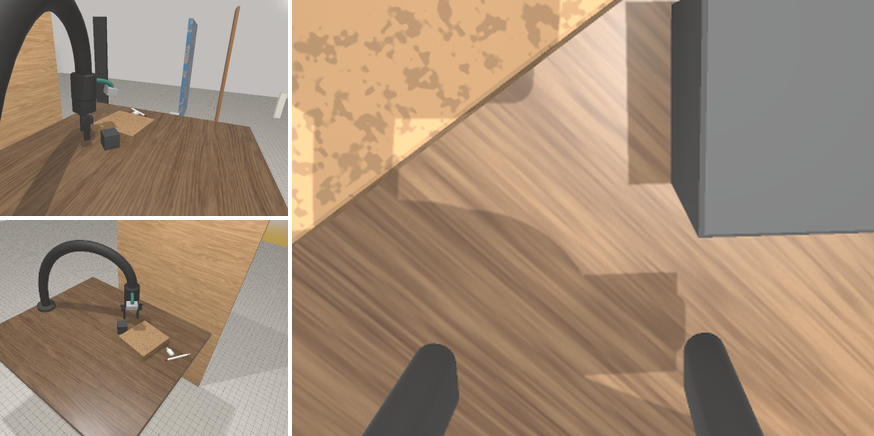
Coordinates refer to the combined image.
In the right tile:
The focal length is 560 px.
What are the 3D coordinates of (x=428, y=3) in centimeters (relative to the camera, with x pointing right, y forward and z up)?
(-3.0, 10.9, 4.2)

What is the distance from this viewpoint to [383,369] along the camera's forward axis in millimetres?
168

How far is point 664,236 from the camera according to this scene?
153mm

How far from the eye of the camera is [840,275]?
15.5 centimetres

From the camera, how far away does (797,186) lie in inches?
3.99

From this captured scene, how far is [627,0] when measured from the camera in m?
0.14

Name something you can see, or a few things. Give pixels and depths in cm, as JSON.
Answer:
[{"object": "block", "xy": [810, 106], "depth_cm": 9.7}]

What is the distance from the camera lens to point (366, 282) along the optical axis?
16.0 cm

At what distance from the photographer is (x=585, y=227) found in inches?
6.03

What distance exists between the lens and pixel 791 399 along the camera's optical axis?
0.17 metres
